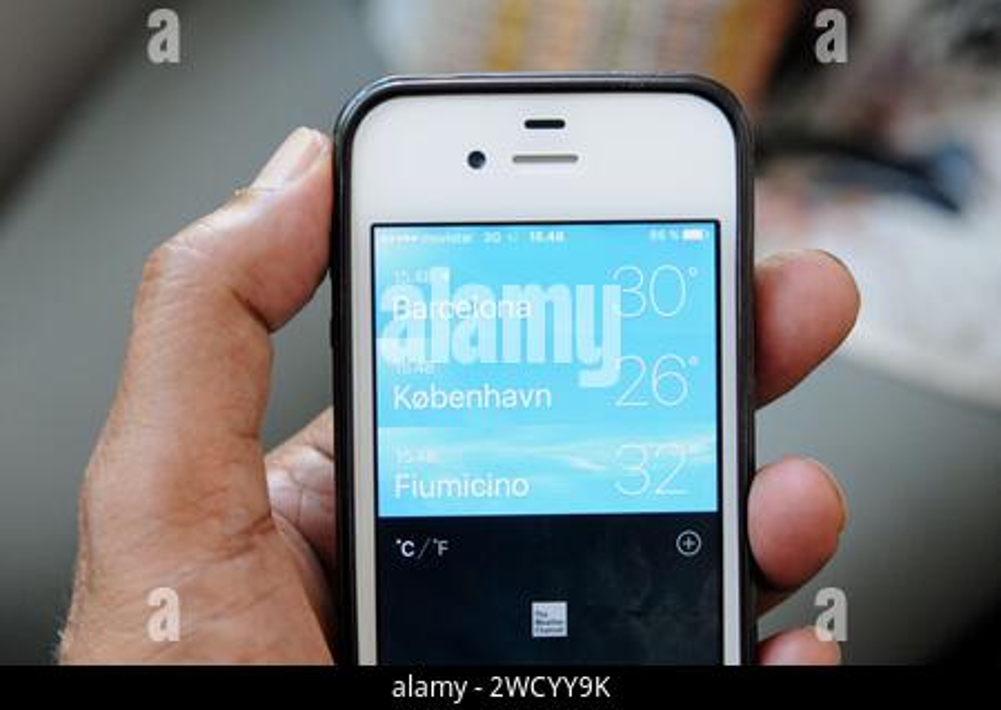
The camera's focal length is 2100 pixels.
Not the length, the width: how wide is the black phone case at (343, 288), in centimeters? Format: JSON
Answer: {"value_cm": 6.9}
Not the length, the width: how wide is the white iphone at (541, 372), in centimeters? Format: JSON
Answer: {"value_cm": 5.9}
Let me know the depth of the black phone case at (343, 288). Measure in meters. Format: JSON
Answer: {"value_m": 0.297}
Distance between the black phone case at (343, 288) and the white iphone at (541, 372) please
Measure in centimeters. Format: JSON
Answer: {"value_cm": 3.1}
